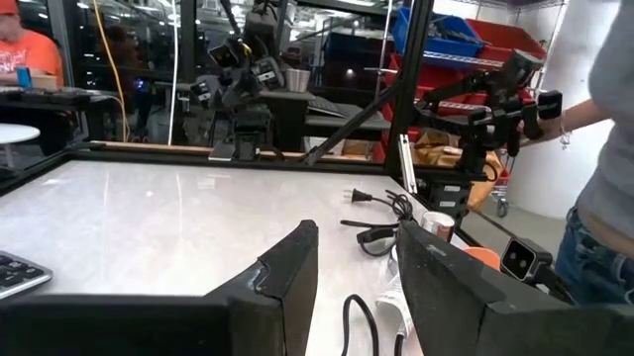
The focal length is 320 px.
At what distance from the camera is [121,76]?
2.68 metres

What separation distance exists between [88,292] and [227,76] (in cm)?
41.6

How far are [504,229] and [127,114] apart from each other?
2.90 meters

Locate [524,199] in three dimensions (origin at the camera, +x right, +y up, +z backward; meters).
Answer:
(1.819, -0.156, -2.828)

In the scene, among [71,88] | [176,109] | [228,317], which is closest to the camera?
[228,317]

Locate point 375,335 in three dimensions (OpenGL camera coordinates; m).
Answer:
(0.053, -0.145, -0.301)

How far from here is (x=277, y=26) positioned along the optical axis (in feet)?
2.11

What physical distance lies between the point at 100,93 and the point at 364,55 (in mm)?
2121

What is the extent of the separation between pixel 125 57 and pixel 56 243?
9.631 feet

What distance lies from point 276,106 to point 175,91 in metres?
0.32

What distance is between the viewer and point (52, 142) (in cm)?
177.6

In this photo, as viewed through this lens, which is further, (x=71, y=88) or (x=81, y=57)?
(x=81, y=57)

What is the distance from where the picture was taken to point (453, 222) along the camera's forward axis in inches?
15.79

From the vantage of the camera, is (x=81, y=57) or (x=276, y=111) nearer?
(x=276, y=111)

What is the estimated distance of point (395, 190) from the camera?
2.356ft

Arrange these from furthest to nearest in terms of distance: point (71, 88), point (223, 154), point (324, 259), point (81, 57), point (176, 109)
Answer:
1. point (81, 57)
2. point (71, 88)
3. point (176, 109)
4. point (223, 154)
5. point (324, 259)

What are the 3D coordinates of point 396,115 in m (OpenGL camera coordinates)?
(0.191, 0.166, -0.797)

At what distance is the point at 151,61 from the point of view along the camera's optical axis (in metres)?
2.80

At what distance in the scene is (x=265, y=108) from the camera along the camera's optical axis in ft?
2.41

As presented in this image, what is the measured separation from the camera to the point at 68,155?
2.229 ft

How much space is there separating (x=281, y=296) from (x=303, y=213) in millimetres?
494

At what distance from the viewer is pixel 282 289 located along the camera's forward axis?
0.203ft

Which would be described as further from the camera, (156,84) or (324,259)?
(156,84)
